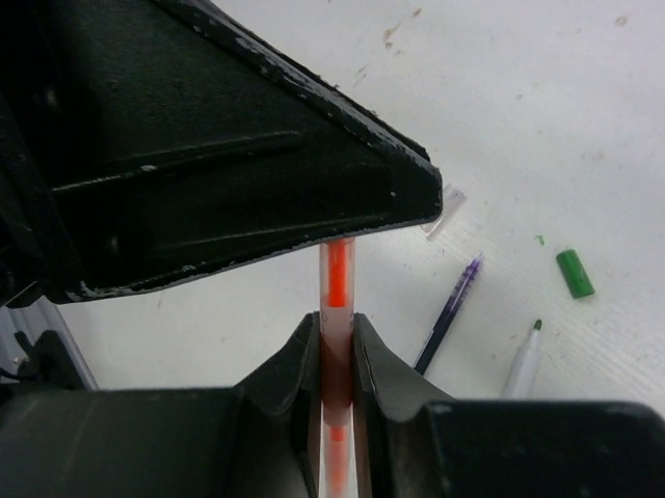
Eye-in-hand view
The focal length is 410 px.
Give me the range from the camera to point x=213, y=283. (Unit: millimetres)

around 396 millimetres

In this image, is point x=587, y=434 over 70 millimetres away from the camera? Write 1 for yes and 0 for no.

0

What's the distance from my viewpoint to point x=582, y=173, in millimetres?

around 277 millimetres

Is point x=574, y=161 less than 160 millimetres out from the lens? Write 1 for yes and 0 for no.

0

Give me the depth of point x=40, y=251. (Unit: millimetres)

around 82 millimetres

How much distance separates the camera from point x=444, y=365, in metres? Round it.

around 0.29 metres

